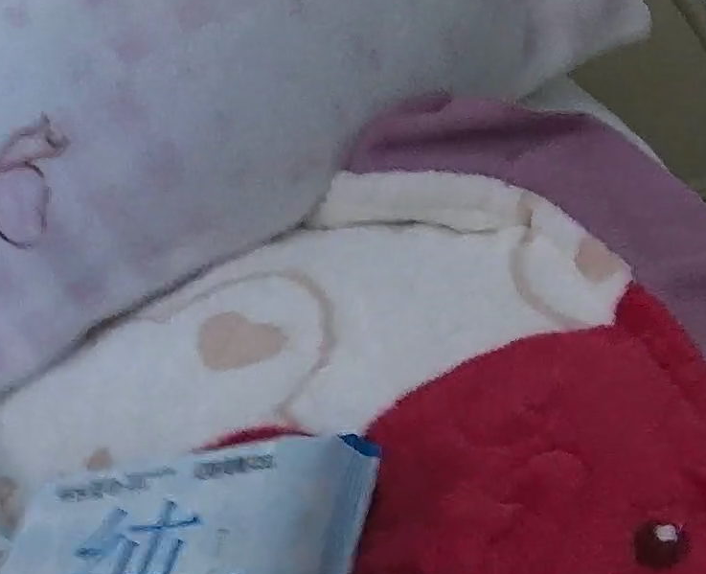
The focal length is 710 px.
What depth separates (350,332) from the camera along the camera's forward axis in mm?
227

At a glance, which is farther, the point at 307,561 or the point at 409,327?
the point at 409,327

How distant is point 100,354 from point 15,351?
37 mm

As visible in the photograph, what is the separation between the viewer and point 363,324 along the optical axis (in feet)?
0.75

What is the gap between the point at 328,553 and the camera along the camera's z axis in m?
0.16

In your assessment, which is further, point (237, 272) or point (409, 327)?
point (237, 272)

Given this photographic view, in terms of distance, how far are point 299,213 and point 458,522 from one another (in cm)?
15.0

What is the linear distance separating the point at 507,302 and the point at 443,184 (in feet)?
0.18

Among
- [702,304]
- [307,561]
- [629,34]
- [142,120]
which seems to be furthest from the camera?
[629,34]

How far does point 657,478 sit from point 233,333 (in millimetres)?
151

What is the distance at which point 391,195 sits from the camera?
25.8 centimetres

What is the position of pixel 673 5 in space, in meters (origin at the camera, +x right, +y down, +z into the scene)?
(0.236, -0.216, 0.461)

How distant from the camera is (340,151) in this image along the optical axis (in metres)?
0.27

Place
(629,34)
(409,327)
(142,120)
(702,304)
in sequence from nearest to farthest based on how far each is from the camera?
1. (702,304)
2. (409,327)
3. (142,120)
4. (629,34)

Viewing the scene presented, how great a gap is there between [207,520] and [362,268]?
10.8cm

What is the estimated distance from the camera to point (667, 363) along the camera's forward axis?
17.2 cm

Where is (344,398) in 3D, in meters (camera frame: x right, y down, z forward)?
(-0.002, 0.032, 0.208)

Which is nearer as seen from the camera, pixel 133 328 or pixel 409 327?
pixel 409 327

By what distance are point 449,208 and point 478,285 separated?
1.48 inches

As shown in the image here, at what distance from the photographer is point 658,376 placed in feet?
0.56

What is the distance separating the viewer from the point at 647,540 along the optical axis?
14.0 centimetres

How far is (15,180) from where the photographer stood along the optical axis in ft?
0.81

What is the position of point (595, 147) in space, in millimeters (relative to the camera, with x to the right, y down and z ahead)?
(82, -50, 230)
